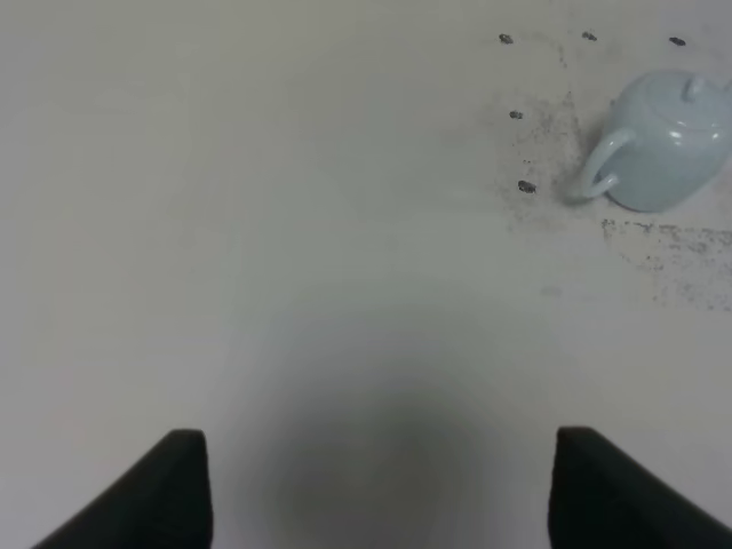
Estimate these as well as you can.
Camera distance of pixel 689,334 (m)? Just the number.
0.391

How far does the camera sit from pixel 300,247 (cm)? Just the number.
40.2

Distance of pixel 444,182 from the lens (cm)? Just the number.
43.9

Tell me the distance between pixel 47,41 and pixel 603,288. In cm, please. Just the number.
40.0

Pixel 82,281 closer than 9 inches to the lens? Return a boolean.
false

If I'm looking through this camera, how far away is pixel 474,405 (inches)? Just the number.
14.2

